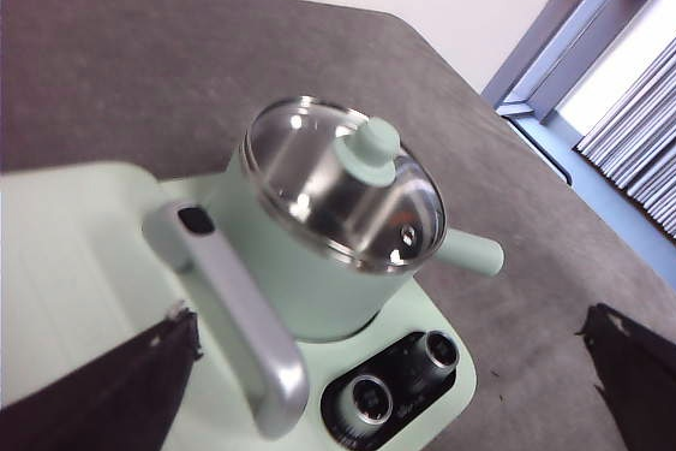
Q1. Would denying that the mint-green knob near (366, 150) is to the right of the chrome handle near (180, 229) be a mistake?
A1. yes

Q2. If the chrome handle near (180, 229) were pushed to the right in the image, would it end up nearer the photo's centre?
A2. yes

